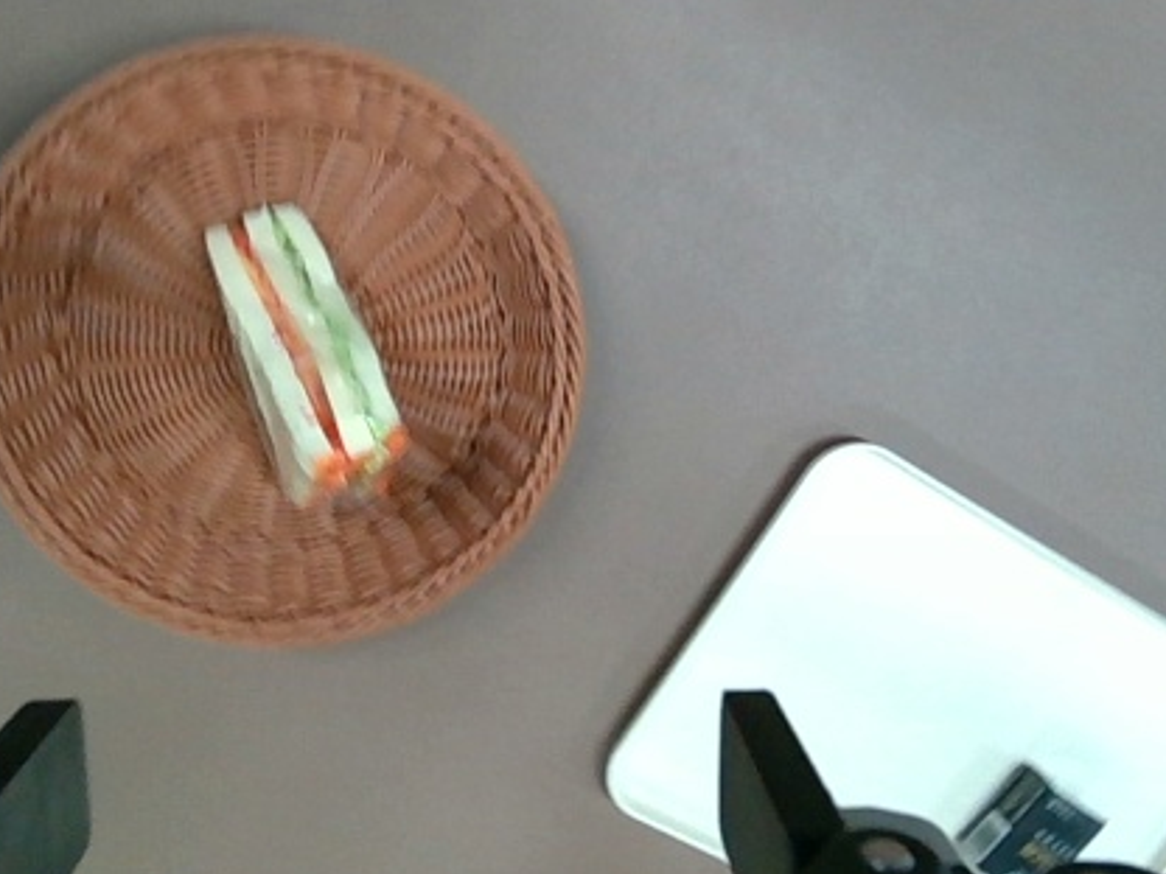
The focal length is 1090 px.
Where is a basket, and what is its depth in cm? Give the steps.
Position in the image: (102, 396)
Endpoints: (267, 40), (267, 642)
Span in pixels = 642 - 40 = 602 px
Actual span ~ 29.2 cm
Depth = focal length * actual span / span in pixels = 1090 * 29.2 / 602 = 52.9 cm
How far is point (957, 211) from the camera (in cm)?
59.3
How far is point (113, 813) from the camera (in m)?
0.618
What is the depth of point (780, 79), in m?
0.565
